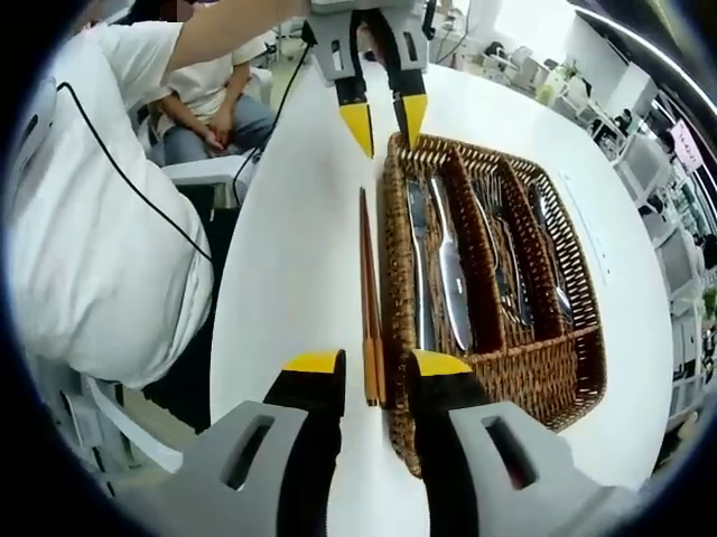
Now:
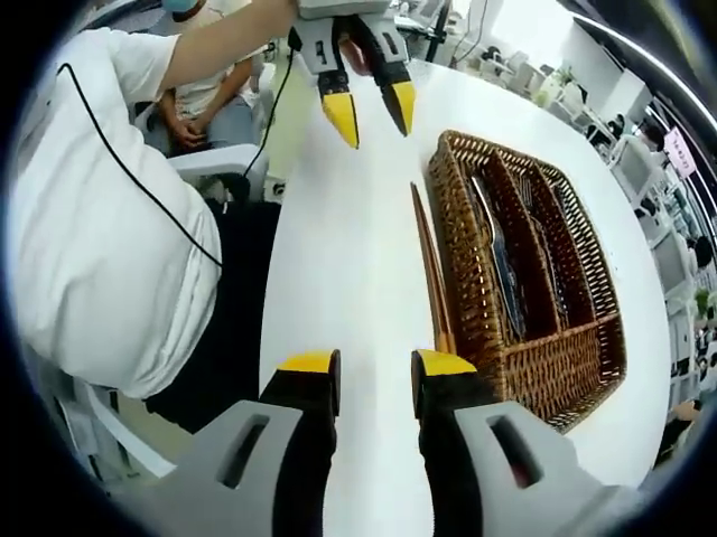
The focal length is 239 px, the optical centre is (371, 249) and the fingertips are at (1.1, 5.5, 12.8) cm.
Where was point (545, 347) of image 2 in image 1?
[498, 361]
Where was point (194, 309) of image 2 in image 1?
[194, 312]
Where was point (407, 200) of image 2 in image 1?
[353, 206]
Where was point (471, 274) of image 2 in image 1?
[399, 281]
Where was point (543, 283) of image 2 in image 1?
[492, 291]
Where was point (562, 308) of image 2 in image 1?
[528, 318]
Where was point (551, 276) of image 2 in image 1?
[515, 283]
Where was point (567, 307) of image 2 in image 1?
[534, 317]
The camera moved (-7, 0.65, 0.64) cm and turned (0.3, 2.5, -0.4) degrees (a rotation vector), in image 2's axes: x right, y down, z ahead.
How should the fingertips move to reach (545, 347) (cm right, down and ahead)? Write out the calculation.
Same point in image 1: (498, 361)
Lens distortion: too large to triangulate
Depth by eye ≈ 18.6 cm
Right of the camera ≈ 18.4 cm
Down from the camera ≈ 10.4 cm
Offset = (right, down, depth) − fingertips = (18.4, 10.4, 18.6) − (1.1, 5.5, 12.8) = (17.3, 4.9, 5.8) cm
Between the fingers? no
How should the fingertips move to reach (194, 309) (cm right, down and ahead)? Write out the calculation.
Same point in image 1: (194, 312)
Lens distortion: too large to triangulate
Depth by eye ≈ 21.5 cm
Right of the camera ≈ -20.7 cm
Down from the camera ≈ 7.1 cm
Offset = (right, down, depth) − fingertips = (-20.7, 7.1, 21.5) − (1.1, 5.5, 12.8) = (-21.8, 1.6, 8.7) cm
Between the fingers? no
